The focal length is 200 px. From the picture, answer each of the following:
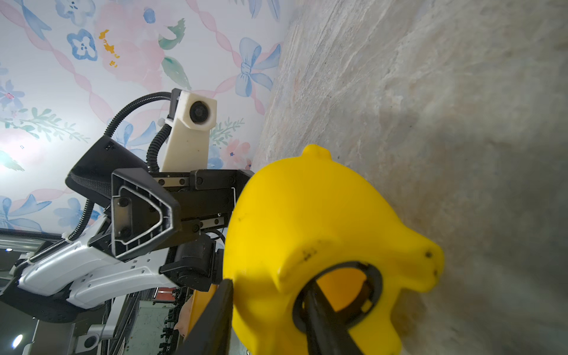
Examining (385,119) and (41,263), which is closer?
(385,119)

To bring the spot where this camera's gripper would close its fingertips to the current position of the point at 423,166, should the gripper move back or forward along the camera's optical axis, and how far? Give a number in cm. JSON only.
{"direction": "forward", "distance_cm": 2.4}

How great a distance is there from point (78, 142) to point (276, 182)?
67.6cm

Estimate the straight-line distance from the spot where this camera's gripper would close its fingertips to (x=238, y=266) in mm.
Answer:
21

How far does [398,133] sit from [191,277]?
35.2 centimetres

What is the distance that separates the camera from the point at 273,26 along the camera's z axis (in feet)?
1.827

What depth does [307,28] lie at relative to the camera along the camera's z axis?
1.178 ft

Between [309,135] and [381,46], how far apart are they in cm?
11.7

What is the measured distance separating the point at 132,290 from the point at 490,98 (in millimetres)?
490

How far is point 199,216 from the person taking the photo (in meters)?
0.211

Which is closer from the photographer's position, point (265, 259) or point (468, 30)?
point (265, 259)

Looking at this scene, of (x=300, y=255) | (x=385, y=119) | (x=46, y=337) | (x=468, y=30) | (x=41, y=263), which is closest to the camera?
(x=300, y=255)

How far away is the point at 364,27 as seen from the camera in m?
0.200

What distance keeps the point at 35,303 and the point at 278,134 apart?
1.612ft

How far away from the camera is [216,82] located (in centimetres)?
56.1

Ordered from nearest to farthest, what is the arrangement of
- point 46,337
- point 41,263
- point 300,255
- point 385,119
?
point 300,255 < point 385,119 < point 41,263 < point 46,337

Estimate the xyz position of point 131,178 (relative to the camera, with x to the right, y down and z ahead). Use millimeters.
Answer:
(-100, 1, 143)

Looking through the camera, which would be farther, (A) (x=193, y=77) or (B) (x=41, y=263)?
(A) (x=193, y=77)

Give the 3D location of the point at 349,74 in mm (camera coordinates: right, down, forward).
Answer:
(81, -100, 207)

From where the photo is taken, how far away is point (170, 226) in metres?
0.118

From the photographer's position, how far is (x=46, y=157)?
1.712 feet

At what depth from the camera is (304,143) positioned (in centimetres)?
27.7

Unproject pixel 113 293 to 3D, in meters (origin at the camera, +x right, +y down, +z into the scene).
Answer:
(-0.280, 0.193, 0.353)

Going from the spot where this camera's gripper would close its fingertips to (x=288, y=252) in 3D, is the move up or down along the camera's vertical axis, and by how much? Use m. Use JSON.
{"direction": "up", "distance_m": 0.025}

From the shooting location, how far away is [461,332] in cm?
8.9

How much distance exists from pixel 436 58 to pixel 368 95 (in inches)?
2.09

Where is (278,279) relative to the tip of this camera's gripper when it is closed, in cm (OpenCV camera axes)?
(0.2, -1.7, -2.4)
